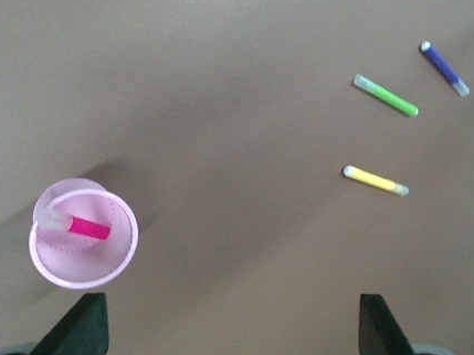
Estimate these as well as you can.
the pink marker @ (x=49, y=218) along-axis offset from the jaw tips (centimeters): 18.4
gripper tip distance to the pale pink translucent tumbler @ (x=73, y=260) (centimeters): 32.6
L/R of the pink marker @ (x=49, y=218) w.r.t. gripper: left
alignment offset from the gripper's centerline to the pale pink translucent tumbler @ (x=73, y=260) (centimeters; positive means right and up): (-18.1, -6.6)
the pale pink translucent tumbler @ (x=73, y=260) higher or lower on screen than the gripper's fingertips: higher
